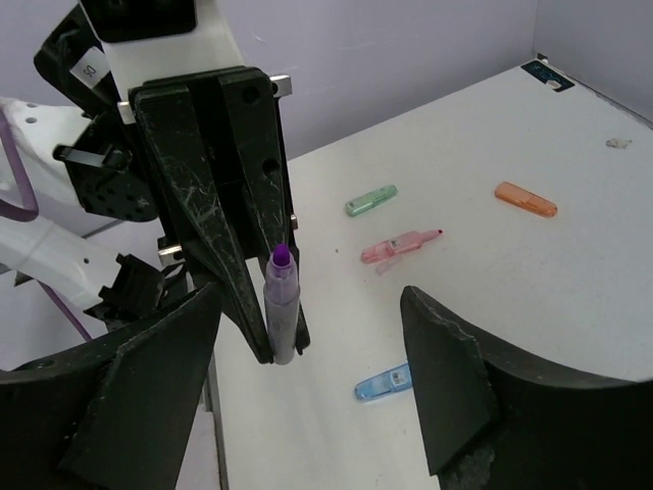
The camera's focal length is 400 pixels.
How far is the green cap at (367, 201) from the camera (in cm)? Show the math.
Physical size: about 8.8 cm
Edge pixels: (345, 212), (396, 188)
Apparent size = sqrt((396 - 345)^2 + (212 - 188)^2) = 56 px
Depth = focal length * physical size / apparent size = 400 * 8.8 / 56 = 62.9 cm
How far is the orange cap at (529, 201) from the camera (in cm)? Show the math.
Physical size: about 8.6 cm
Edge pixels: (496, 187), (556, 212)
Apparent size = sqrt((556 - 496)^2 + (212 - 187)^2) = 65 px
Depth = focal length * physical size / apparent size = 400 * 8.6 / 65 = 52.9 cm
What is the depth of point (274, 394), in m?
0.48
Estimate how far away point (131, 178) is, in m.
0.28
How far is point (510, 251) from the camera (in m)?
0.52
